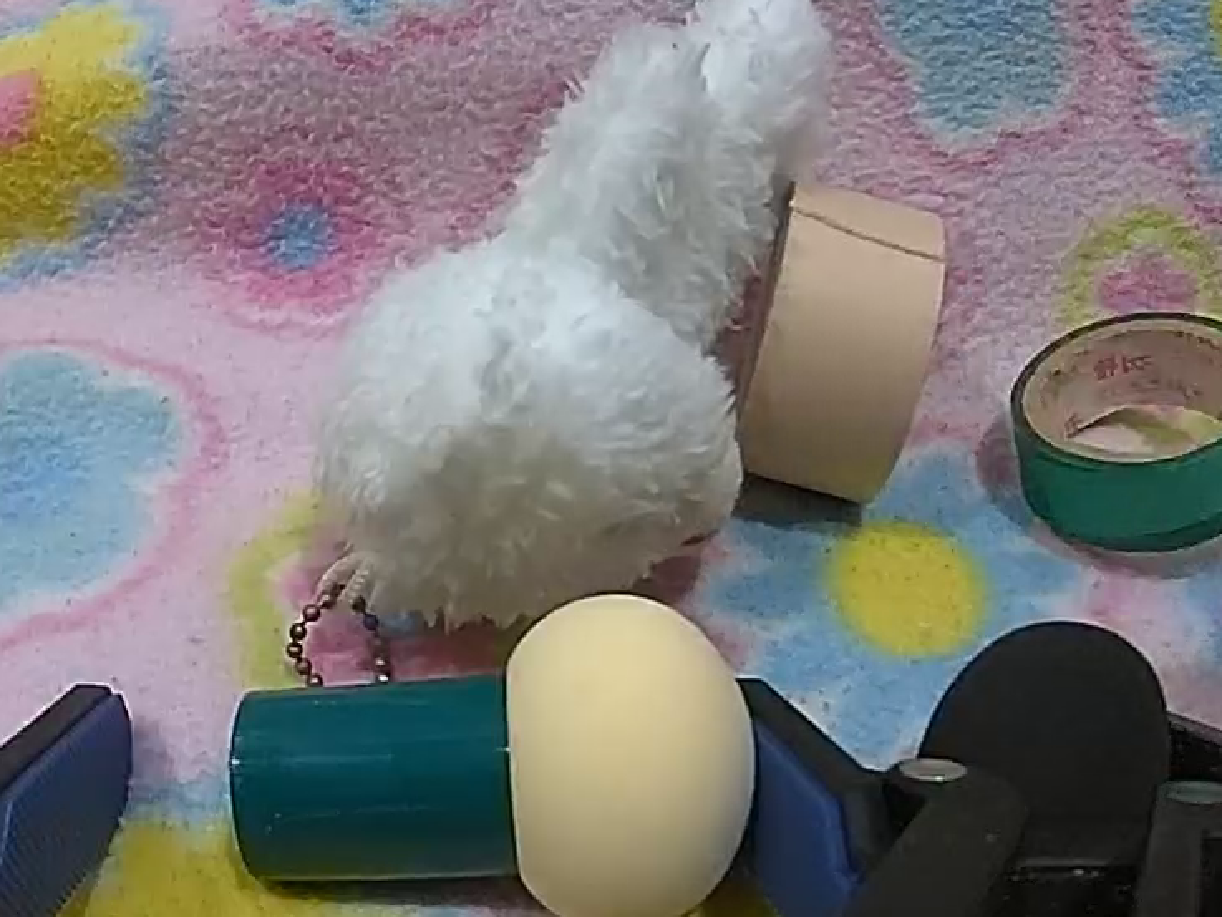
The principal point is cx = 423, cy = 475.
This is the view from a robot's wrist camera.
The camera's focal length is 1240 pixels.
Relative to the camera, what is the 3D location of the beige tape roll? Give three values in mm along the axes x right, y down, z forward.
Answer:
(60, -10, 171)
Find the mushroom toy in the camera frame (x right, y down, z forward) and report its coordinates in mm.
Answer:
(7, 40, 127)
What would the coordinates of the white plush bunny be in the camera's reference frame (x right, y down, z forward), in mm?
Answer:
(14, -2, 140)
